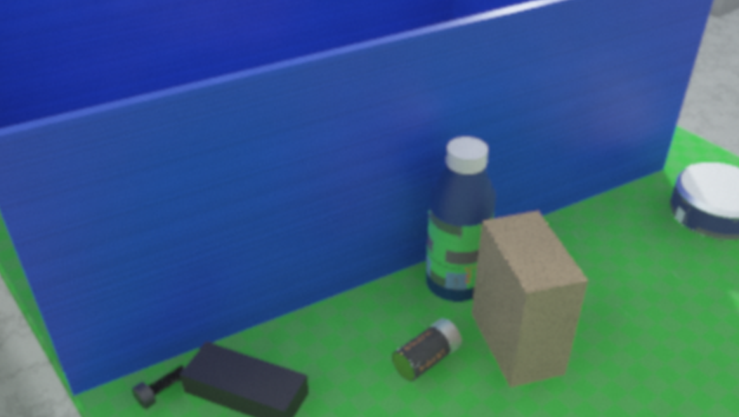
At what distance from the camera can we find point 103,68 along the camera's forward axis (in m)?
0.847

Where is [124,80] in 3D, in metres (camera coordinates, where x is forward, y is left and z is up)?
(0.866, 0.277, 0.143)

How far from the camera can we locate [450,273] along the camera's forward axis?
61.4cm

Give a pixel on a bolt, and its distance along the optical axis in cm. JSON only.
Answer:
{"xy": [155, 388], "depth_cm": 54.7}

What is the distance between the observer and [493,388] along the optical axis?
0.560m

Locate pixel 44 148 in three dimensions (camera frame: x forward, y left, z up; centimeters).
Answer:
(44.6, 18.8, 3.4)

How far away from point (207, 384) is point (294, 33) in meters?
0.524

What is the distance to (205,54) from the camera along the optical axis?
2.943 feet

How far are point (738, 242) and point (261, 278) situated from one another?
440mm

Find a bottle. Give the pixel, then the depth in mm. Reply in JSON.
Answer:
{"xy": [458, 219], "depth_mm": 579}

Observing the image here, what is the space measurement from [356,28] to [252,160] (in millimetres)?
502

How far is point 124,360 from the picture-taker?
0.564 meters

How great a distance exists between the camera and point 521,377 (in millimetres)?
556

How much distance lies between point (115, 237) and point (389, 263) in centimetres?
23.8

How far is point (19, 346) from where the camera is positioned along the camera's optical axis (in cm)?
173.3

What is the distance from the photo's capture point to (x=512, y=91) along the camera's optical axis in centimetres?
60.9

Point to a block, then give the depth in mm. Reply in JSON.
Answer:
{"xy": [245, 384], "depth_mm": 539}
